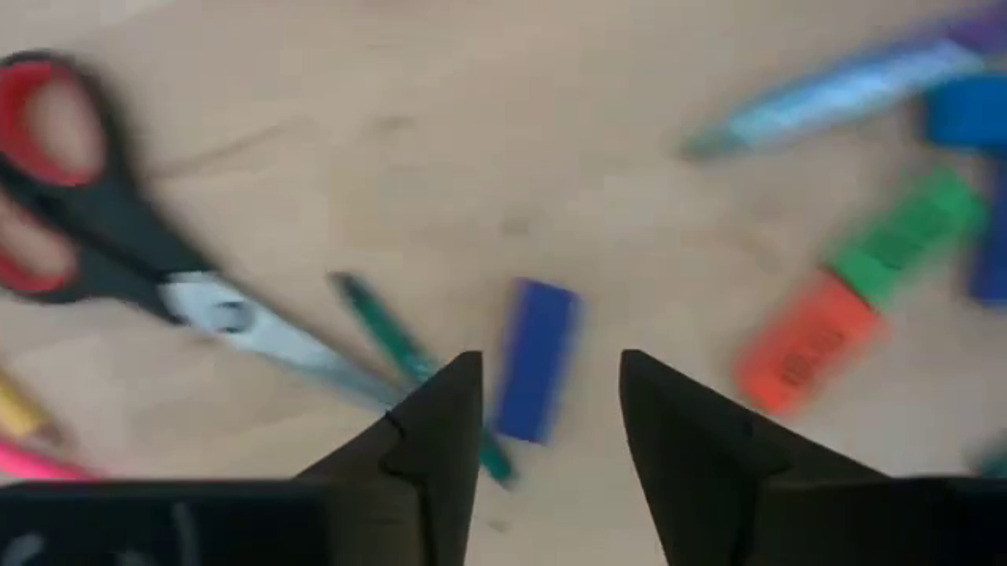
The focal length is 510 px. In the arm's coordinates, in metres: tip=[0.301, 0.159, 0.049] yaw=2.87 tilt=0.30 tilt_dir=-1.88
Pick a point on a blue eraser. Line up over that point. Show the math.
Blue eraser: at (535, 360)
Where the gripper would land: (538, 339)
Gap right in the image ≈ 0.000 m
Gap up in the image ≈ -0.006 m
Image right, in the arm's axes = (cos(yaw), sin(yaw)) = (cos(2.87), sin(2.87)) = (-0.963, 0.268)
Image up, in the arm's axes = (-sin(yaw), cos(yaw)) = (-0.268, -0.963)
Move = gap right * image right + gap up * image up = 0.000 * (-0.963, 0.268) + (-0.006) * (-0.268, -0.963) = (0.002, 0.006) m
New position = tip + move = (0.301, 0.159) + (0.002, 0.006) = (0.303, 0.165) m
Distance to move = sqrt(0.002^2 + 0.006^2) = 0.006 m
Lined up before moving (within 0.02 m)? 0.006 < 0.02, so yes
